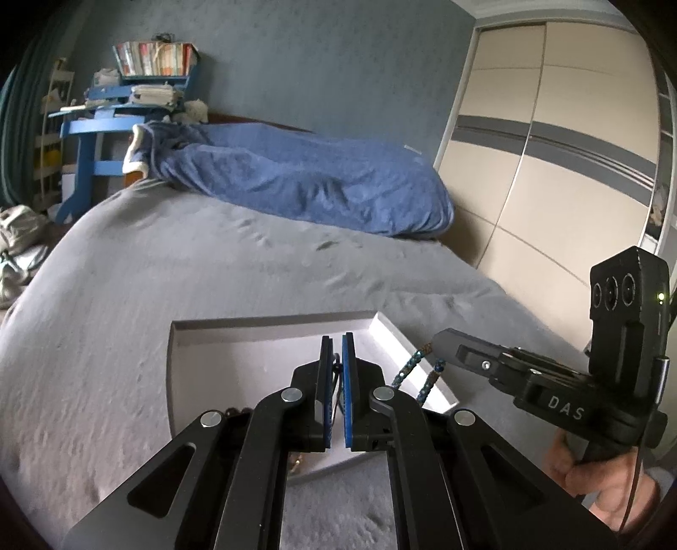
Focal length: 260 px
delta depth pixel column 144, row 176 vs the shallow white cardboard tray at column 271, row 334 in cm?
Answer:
36.3 centimetres behind.
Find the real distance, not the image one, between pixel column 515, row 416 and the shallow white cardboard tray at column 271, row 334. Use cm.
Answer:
~38.4 centimetres
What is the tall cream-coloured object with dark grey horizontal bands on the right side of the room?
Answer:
It is a wardrobe with large panelled doors.
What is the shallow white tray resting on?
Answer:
On a grey-covered bed
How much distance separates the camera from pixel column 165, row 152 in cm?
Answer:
The camera is 71.6 centimetres from pixel column 165, row 152.
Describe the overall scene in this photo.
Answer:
The photo shows a bedroom with a grey-covered bed, a rumpled blue blanket at its far end, and a shallow white tray near the camera. Black gripper jaws reach in from the bottom, while a hand on the right holds another black gripper device near a beaded item. Behind are a blue desk or chair with books, a blue-grey wall and a cream wardrobe.
